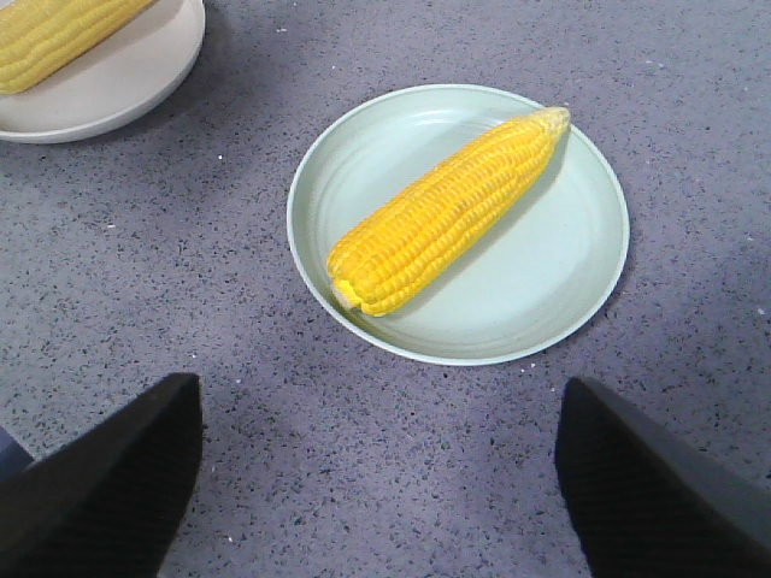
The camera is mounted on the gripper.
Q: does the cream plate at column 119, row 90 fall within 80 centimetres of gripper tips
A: yes
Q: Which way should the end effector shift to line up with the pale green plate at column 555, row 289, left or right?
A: right
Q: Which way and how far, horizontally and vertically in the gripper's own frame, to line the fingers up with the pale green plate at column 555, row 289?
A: 9.2 centimetres to the right, then 5.3 centimetres down
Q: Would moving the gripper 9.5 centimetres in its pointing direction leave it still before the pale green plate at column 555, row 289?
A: yes
